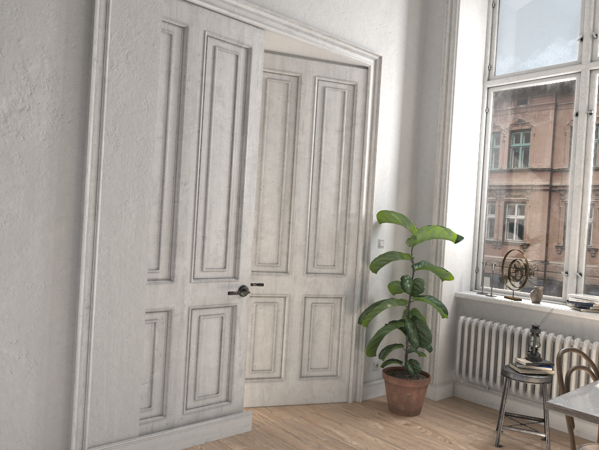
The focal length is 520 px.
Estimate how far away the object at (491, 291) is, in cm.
453.2
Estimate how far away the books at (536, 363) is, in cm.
372.4
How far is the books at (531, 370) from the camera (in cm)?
373.2
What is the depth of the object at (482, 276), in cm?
465.8
